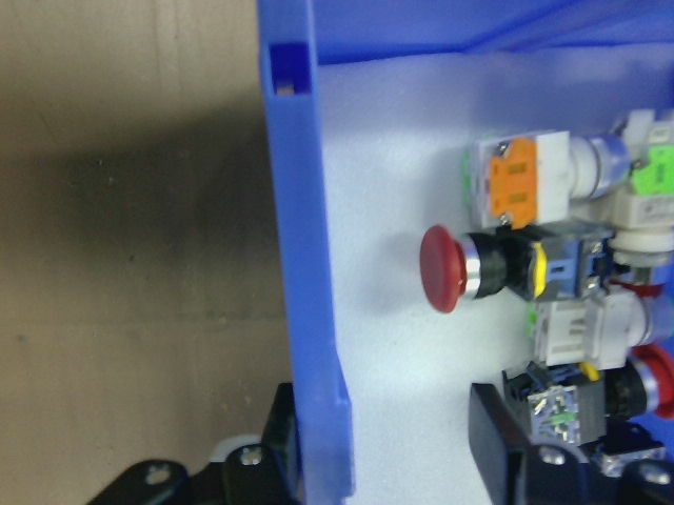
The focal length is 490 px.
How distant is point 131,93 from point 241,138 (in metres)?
0.06

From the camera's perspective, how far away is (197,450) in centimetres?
29.0

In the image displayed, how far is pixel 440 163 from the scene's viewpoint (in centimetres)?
24.1

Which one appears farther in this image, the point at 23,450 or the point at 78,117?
the point at 23,450

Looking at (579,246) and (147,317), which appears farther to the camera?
(147,317)

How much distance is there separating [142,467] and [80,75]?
0.679 ft

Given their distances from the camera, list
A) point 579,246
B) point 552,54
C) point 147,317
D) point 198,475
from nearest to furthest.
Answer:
point 198,475, point 579,246, point 552,54, point 147,317

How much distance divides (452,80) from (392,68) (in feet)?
0.10

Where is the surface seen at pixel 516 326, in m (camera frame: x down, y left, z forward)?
(0.040, -0.095, 0.265)

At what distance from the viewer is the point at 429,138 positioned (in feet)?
0.78

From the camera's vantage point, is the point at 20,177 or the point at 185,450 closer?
the point at 20,177

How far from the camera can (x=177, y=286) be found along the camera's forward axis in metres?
0.27

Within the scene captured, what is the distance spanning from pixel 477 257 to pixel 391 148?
7.0 centimetres

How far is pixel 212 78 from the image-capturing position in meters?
0.24

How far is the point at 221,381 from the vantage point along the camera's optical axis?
0.28 metres

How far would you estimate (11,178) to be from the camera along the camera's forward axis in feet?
0.81

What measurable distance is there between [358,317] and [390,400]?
53 millimetres

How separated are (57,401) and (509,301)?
0.845 ft

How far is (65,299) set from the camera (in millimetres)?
262

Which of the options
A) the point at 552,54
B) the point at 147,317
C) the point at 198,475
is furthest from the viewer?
the point at 147,317

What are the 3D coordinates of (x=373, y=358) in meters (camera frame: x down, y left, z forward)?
(0.057, -0.017, 0.265)

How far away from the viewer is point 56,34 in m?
0.23

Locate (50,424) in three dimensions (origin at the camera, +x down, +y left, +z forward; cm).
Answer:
(9.8, 16.7, 27.8)
